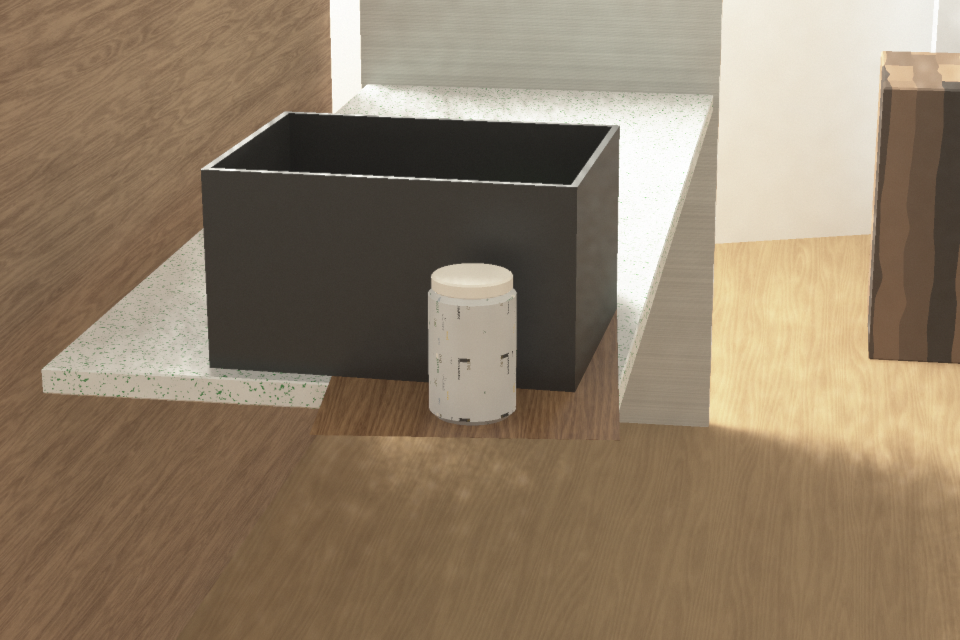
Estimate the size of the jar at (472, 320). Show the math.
True span ≈ 16.1 cm
Edges: (472, 263), (472, 424)
Span in pixels = 424 - 263 = 161 px
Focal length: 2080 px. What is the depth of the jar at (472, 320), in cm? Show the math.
Distance = focal length * true span / span in pixels = 2080 * 16.1 / 161 = 208.0 cm
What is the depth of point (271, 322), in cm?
222.3
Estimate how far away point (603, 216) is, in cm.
230.2
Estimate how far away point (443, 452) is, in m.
3.73
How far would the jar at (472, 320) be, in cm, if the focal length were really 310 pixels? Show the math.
Distance = focal length * true span / span in pixels = 310 * 16.1 / 161 = 31.0 cm
